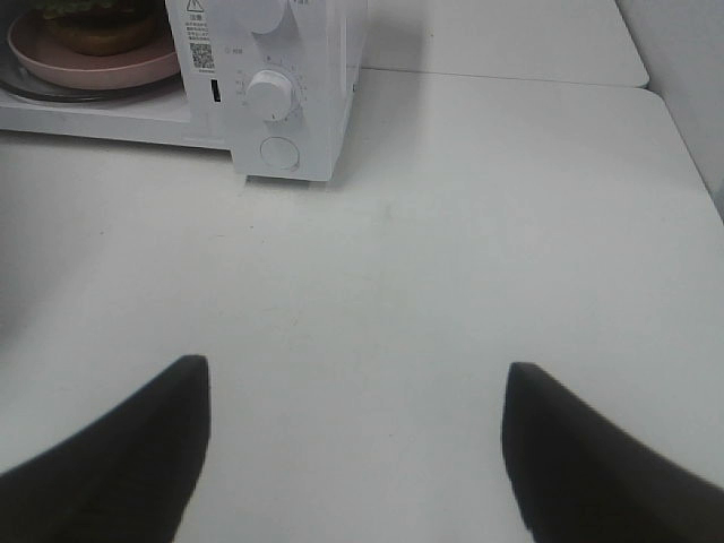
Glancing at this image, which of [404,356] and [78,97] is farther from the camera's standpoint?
[78,97]

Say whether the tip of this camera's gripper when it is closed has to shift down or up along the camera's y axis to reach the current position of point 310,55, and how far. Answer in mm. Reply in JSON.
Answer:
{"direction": "up", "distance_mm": 179}

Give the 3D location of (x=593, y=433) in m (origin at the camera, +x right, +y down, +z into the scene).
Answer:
(0.037, 0.029, 0.091)

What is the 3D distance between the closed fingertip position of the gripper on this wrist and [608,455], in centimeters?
5.1

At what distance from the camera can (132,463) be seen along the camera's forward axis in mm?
77

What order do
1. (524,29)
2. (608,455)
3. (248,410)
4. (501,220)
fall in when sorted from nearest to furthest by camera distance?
(608,455) < (248,410) < (501,220) < (524,29)

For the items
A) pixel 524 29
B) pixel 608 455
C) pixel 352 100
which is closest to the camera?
pixel 608 455

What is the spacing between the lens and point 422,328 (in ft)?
1.415

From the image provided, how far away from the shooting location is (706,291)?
46.1 cm

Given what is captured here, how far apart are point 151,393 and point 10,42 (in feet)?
1.983

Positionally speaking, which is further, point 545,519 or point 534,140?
point 534,140

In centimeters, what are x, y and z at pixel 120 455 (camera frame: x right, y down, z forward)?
(-3.2, 2.7, 7.6)

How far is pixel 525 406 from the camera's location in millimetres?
110

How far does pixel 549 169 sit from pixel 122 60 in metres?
0.441

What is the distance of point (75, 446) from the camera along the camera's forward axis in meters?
0.079

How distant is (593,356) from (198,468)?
369 millimetres

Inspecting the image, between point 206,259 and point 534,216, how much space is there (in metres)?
0.293

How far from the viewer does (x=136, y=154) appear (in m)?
0.568

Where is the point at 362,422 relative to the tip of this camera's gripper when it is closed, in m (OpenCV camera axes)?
(0.000, 0.083, 0.259)

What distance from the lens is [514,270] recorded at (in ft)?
1.548

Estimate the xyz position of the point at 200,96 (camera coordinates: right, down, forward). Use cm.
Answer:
(-13.3, -12.7, 46.7)

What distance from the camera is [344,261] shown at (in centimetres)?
47.6

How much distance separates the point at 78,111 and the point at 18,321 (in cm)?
21.0

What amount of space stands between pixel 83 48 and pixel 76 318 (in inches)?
11.64

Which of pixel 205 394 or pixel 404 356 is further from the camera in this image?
pixel 404 356

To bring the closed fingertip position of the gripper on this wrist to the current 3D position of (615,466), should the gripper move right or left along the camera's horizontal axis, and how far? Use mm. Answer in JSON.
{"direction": "right", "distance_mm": 36}

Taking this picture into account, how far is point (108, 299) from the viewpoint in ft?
1.455
